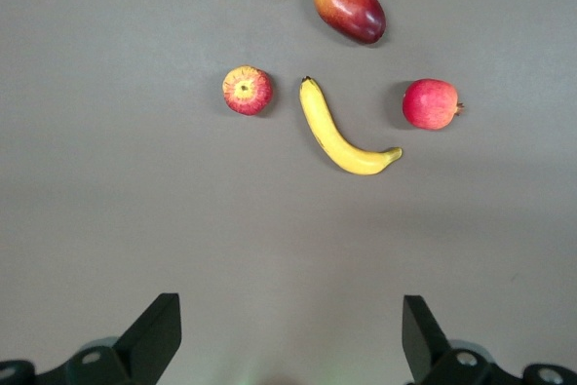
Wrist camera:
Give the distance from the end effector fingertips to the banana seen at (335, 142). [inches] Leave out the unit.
16.9
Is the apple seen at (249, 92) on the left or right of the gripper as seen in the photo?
left
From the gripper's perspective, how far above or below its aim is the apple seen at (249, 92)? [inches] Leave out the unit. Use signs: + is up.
5.6
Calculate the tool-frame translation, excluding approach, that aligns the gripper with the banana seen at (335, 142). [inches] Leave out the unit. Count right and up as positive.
[1.6, 2.8]
